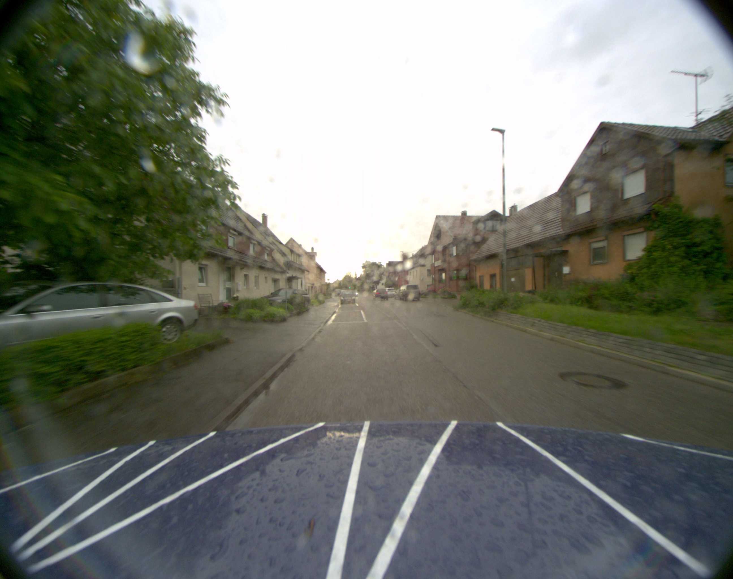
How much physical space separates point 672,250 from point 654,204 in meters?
2.01

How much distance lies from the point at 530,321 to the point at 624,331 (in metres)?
2.85

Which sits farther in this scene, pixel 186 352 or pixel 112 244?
pixel 112 244

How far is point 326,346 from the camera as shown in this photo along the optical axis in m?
7.80

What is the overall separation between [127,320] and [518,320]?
1090 cm

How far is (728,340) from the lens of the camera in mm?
5158

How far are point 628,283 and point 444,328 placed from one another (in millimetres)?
8335

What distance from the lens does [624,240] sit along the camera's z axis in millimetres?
11394

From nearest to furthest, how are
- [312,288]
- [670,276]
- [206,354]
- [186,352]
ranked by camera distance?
[186,352]
[206,354]
[670,276]
[312,288]

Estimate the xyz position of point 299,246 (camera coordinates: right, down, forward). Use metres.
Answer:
(-12.19, -8.08, 45.54)

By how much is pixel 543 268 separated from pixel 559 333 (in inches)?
430

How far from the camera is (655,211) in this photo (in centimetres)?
981

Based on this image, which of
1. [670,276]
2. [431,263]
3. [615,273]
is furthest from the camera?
[431,263]

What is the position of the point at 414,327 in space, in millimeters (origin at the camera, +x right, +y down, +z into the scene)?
(1972, 1469, 10861)

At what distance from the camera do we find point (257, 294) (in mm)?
17915

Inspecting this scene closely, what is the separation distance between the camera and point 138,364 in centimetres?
418

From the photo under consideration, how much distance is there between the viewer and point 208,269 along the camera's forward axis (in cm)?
1231

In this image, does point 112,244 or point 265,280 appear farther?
point 265,280

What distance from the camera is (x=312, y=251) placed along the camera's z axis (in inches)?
2263

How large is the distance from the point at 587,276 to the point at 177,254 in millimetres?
17274

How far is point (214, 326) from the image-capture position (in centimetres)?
957

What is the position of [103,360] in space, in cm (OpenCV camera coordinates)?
(-375, 96, 366)

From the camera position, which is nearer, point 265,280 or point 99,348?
point 99,348
